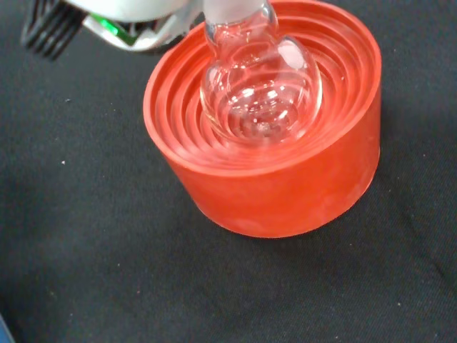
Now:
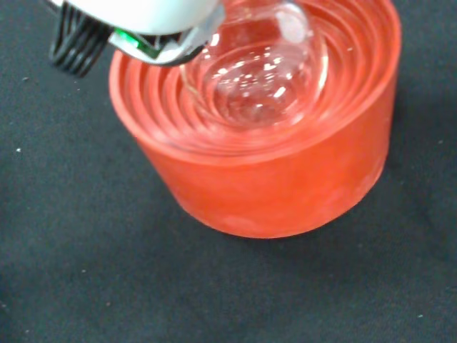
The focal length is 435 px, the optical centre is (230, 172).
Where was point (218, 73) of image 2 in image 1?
[230, 101]
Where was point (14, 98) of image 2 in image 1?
[59, 117]
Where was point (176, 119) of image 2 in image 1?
[196, 138]
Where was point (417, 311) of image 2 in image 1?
[396, 300]
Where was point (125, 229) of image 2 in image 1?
[153, 230]
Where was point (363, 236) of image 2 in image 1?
[354, 236]
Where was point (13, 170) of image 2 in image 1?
[59, 179]
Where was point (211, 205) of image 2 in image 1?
[224, 209]
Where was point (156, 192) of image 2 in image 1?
[178, 199]
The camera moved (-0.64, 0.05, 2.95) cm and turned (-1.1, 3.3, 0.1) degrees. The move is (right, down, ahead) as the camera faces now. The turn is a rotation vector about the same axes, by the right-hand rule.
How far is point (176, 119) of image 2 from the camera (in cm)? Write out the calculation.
Match in image 1: (196, 138)
Lens distortion: small
With the camera's turn undone = (196, 138) rotated by (1.1, -3.3, -0.1) degrees = (171, 129)
Disparity in y = 129 - 119 = 10 px
Pixels from centre = 129 - 172 = -43 px
Depth = (focal length × move down - pixels from centre × move ahead) / disparity = (435 × 0.05 - (-43) × 2.95) / 10 = (21.75 - (-126.85)) / 10 = 148.6 / 10 = 14.9 cm
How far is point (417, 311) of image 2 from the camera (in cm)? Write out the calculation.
Match in image 1: (396, 300)
Lens distortion: small
With the camera's turn undone = (396, 300) rotated by (1.1, -3.3, -0.1) degrees = (367, 288)
Disparity in x = 367 - 417 = -50 px
Pixels from centre = 367 - 230 = 137 px
Depth = (focal length × move right - pixels from centre × move ahead) / disparity = (435 × (-0.64) - 137 × 2.95) / (-50) = (-278.4 - 404.15) / (-50) = -682.55 / (-50) = 13.7 cm
